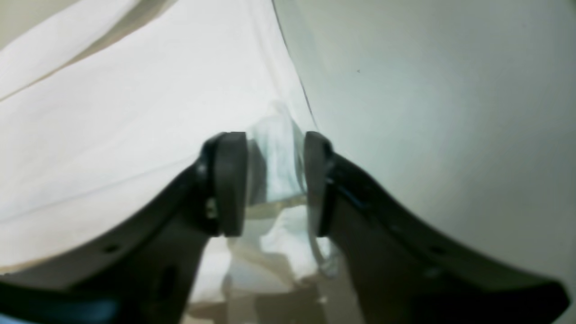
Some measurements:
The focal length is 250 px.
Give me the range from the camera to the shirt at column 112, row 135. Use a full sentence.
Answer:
From where the picture was taken, the shirt at column 112, row 135 is about 17.1 cm away.
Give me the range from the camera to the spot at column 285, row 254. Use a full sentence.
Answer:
From where the picture was taken, the spot at column 285, row 254 is about 12.9 cm away.
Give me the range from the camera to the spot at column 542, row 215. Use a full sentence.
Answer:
From where the picture was taken, the spot at column 542, row 215 is about 12.7 cm away.
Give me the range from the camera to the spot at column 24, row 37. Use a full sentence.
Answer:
From where the picture was taken, the spot at column 24, row 37 is about 19.7 cm away.
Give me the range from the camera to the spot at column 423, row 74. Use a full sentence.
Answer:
From where the picture was taken, the spot at column 423, row 74 is about 14.6 cm away.
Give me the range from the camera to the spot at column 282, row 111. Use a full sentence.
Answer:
From where the picture was taken, the spot at column 282, row 111 is about 15.3 cm away.
